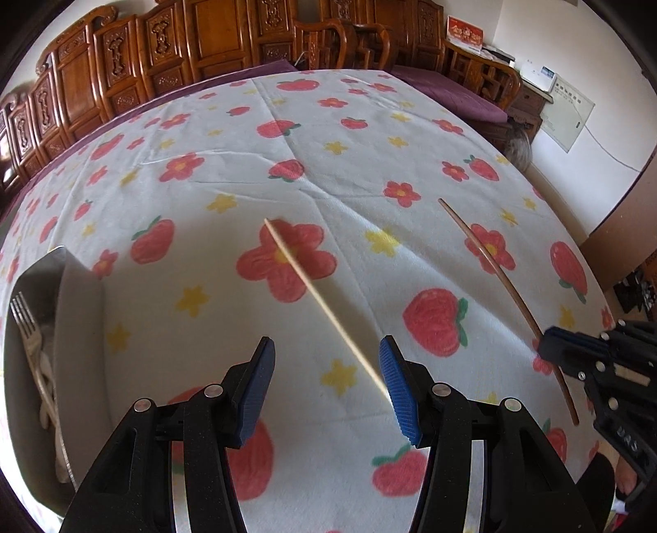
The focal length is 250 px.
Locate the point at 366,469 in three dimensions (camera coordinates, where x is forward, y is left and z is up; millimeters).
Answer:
(115, -22, -111)

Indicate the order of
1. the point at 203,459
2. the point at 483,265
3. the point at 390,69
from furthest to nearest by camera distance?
the point at 390,69, the point at 483,265, the point at 203,459

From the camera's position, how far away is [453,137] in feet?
0.976

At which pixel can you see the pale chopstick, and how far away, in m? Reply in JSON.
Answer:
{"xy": [325, 304], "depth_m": 0.165}

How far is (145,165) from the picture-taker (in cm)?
23.9

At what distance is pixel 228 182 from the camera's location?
0.219 meters

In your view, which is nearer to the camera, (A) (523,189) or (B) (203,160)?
(B) (203,160)

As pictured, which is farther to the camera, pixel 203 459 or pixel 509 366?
pixel 509 366

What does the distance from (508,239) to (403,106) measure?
28.4 centimetres

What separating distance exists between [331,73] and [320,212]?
17.78 inches

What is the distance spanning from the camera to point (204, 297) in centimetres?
16.2

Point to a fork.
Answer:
(25, 324)

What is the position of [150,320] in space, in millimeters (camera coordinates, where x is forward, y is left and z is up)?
(150, 130, -30)

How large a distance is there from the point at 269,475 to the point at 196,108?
0.503 m

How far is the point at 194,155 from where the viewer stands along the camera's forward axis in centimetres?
24.4

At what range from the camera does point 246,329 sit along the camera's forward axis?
15.4cm

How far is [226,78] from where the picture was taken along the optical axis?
68.3 centimetres

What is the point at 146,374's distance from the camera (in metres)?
0.131

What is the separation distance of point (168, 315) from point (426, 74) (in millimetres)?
1302

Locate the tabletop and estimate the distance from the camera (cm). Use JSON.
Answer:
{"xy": [349, 123], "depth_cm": 28.5}
